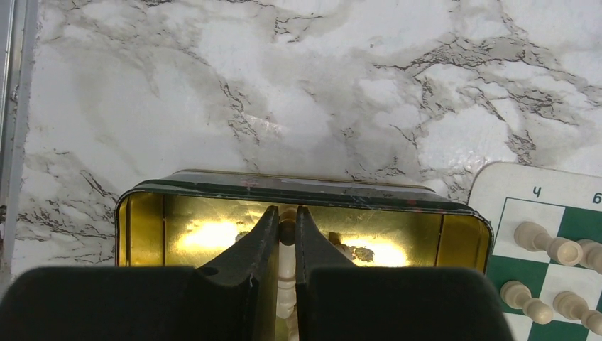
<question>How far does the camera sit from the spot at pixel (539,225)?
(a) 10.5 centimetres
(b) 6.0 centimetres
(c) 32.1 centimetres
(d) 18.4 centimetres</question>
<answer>(d)</answer>
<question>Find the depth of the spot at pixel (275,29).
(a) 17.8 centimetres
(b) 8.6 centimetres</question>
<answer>(a)</answer>
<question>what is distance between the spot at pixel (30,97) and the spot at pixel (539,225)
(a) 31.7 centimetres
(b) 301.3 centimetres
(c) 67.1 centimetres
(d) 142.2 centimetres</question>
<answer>(a)</answer>
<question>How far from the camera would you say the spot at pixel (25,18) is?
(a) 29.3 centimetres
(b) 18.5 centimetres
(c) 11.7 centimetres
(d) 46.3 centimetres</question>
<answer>(b)</answer>
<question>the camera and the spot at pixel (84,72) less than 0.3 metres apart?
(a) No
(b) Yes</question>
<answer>(b)</answer>
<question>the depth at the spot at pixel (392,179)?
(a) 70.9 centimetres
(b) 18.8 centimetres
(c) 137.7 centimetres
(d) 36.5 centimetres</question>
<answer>(b)</answer>
